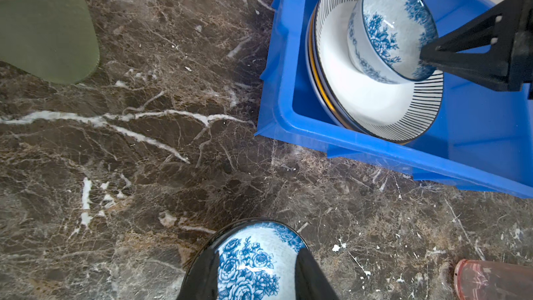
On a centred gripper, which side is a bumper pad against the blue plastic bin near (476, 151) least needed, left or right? left
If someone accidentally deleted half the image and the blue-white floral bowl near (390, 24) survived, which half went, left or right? left
